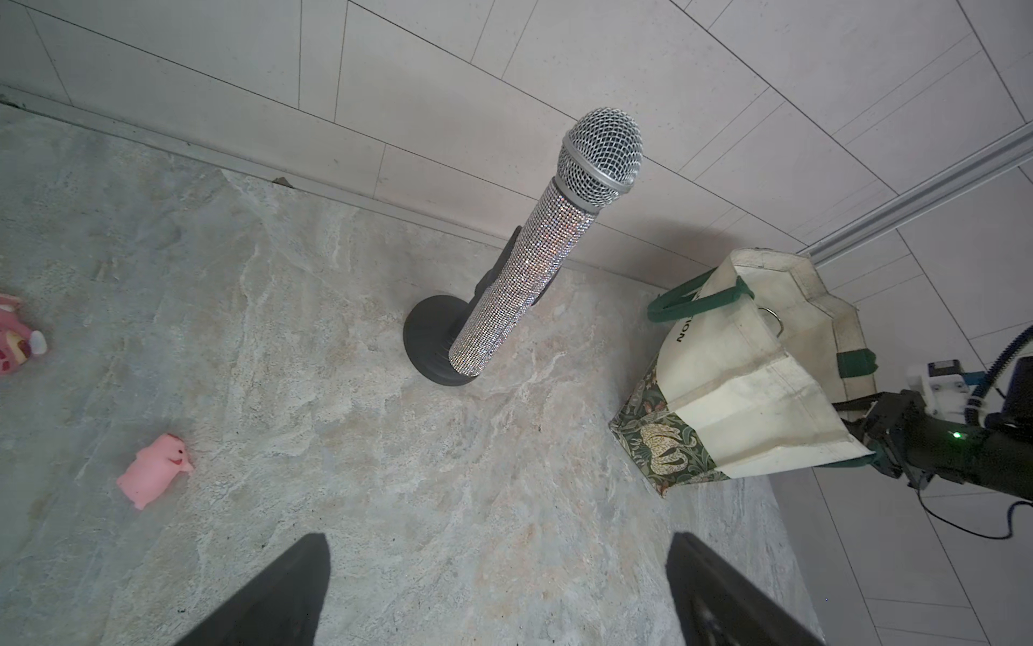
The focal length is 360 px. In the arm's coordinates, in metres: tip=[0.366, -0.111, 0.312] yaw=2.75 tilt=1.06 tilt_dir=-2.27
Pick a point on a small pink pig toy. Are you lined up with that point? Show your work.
Small pink pig toy: pixel (156, 470)
Going straight down, the gripper lands at: (344, 554)
Error right in the picture ~ -0.145 m
Error up in the picture ~ 0.050 m
Picture right, in the arm's axes = (cos(yaw), sin(yaw)) = (cos(2.75), sin(2.75)) = (-0.924, 0.382)
Picture up, in the arm's axes = (-sin(yaw), cos(yaw)) = (-0.382, -0.924)
Move = error right * picture right + error up * picture up = -0.145 * (-0.924, 0.382) + 0.050 * (-0.382, -0.924) = (0.115, -0.102) m
Goal = tip + move = (0.366, -0.111) + (0.115, -0.102) = (0.481, -0.213) m
Length of the move = sqrt(0.115**2 + (-0.102)**2) = 0.154 m
Lined up (within 0.02 m)? 0.154 >= 0.02, so no
